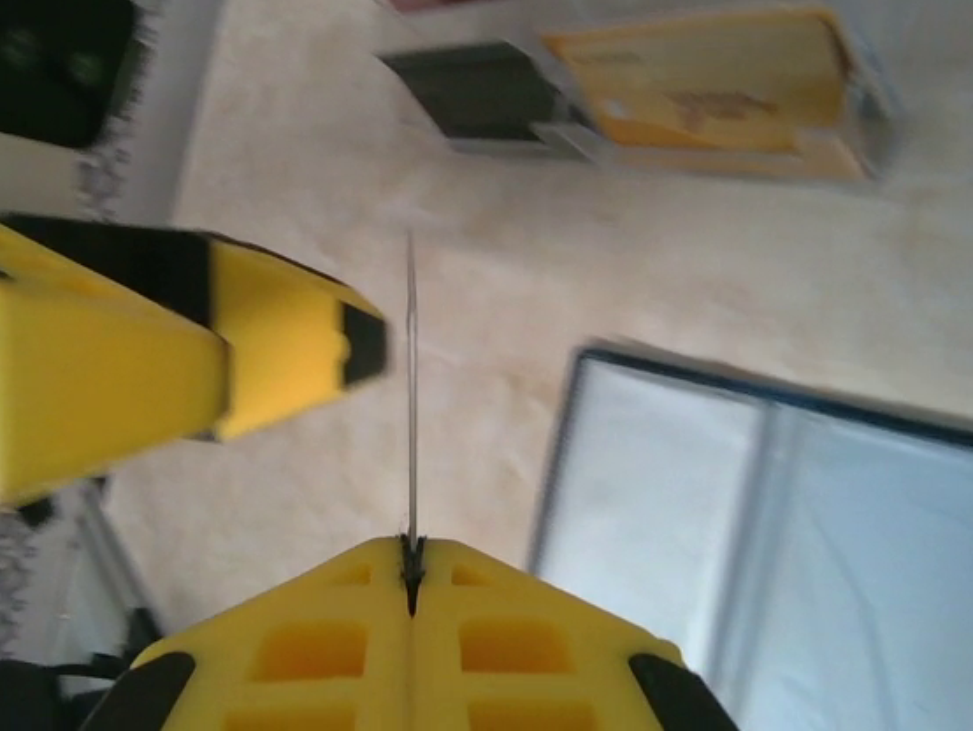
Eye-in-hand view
1. Need the orange-gold card's length.
I'd guess 3.2 inches.
2. distance from camera to the orange-gold card?
I'd estimate 7.6 inches.
